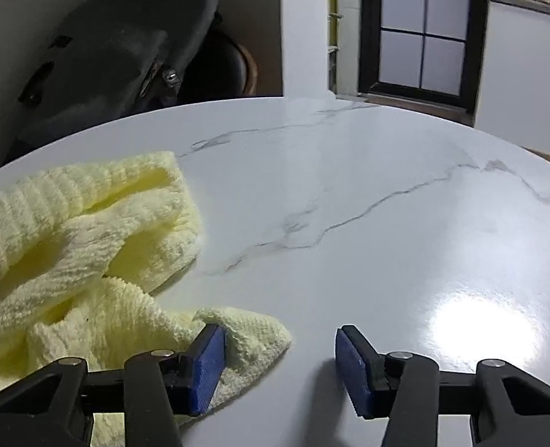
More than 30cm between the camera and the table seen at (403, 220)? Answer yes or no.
No

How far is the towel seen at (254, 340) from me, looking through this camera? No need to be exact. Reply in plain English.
Looks like 16cm.

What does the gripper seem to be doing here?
Probably handling a cloth, perhaps folding or wiping.

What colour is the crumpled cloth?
The cloth is pale yellow.

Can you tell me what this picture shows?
A robot gripper is held over a glossy, marble-patterned table with a crumpled cloth lying on its left side.

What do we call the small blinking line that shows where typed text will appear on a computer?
The cursor.

